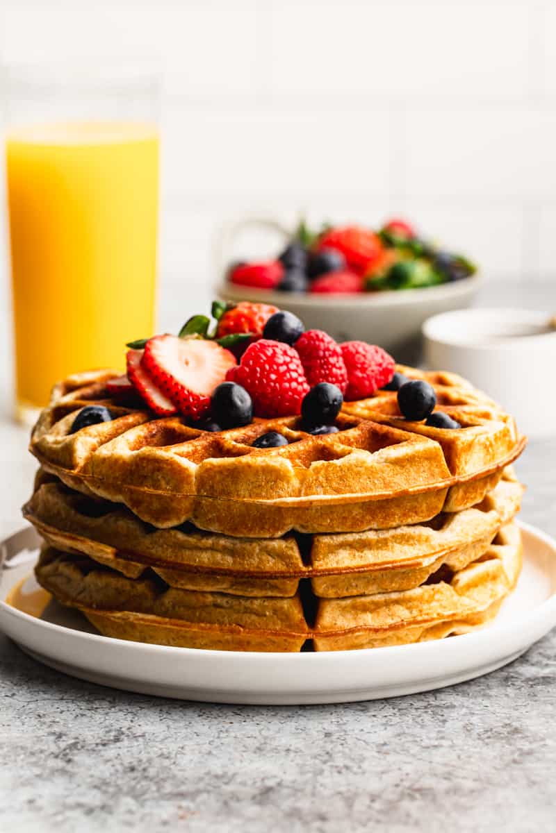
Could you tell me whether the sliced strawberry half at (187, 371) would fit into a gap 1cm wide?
no
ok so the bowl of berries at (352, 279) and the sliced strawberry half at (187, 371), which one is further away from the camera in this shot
the bowl of berries
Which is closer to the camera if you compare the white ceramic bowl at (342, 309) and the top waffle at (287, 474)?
the top waffle
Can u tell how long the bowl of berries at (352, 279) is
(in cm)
14.2cm
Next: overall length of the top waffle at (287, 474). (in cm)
15.9cm
